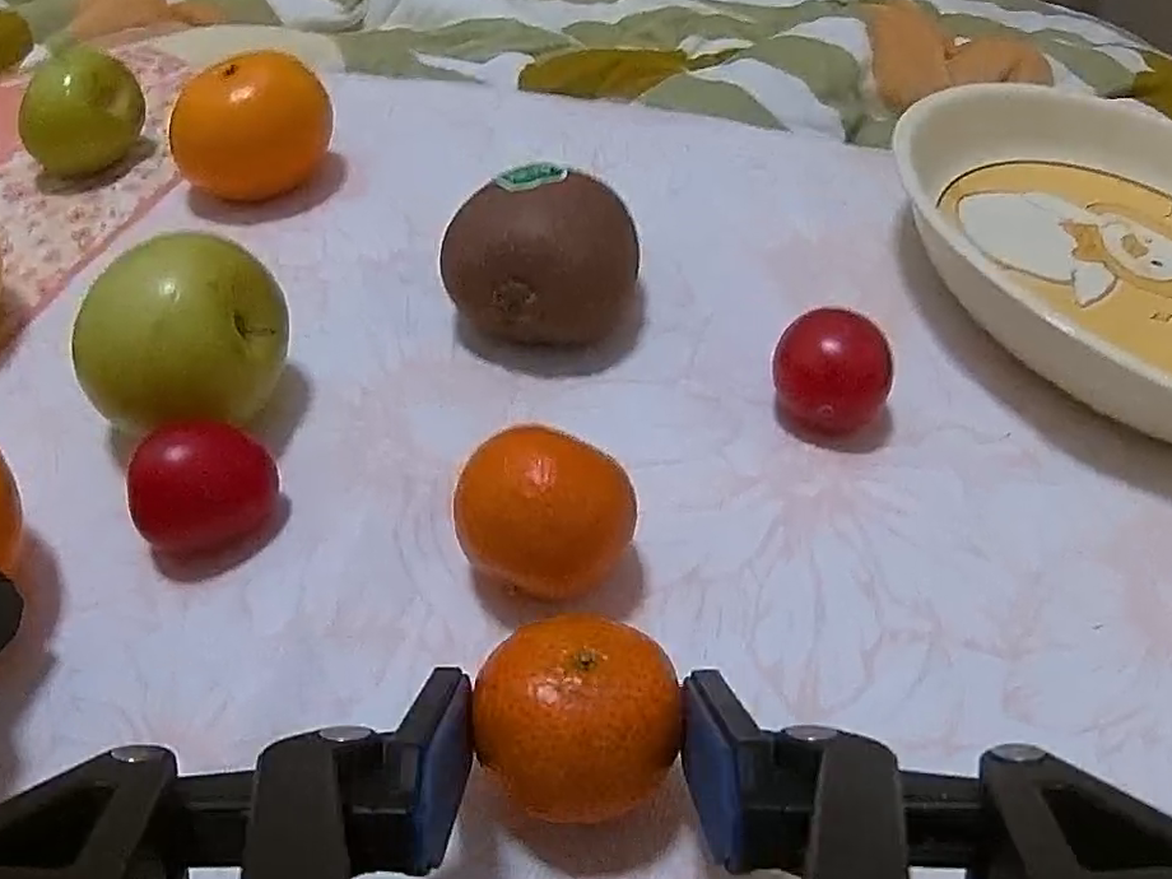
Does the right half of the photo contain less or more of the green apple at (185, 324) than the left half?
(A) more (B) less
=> (B)
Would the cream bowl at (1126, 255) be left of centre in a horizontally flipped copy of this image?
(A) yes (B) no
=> (A)
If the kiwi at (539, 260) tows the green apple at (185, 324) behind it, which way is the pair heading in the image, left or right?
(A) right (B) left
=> (A)
